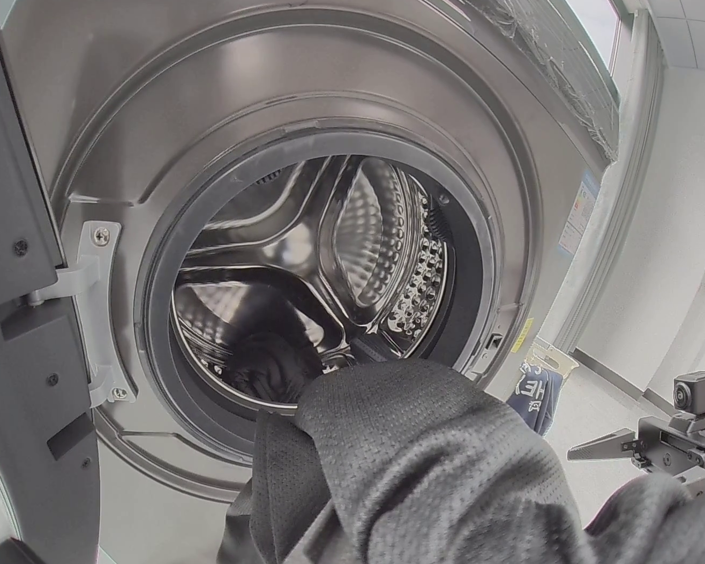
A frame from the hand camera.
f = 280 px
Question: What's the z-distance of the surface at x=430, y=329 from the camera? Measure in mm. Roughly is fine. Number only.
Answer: 347

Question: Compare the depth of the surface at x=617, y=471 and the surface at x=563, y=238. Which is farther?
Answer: surface at x=617, y=471

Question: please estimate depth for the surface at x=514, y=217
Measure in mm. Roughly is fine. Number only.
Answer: 247

